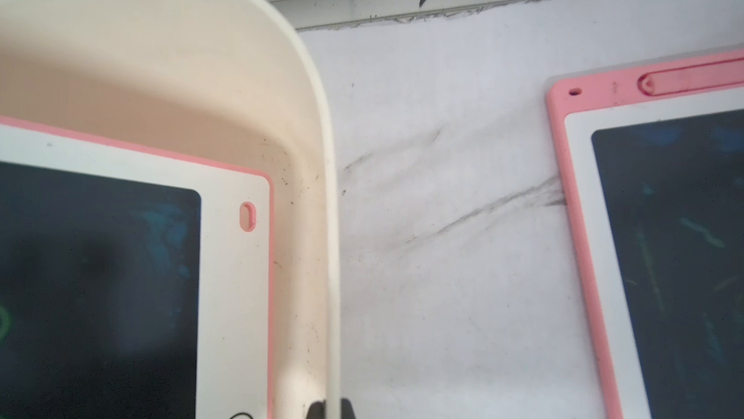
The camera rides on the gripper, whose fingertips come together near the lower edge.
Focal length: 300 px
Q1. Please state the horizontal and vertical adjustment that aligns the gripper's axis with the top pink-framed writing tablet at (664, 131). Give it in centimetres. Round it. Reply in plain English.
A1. The in-plane displacement from the gripper axis to the top pink-framed writing tablet at (664, 131) amounts to 13 cm right and 7 cm up.

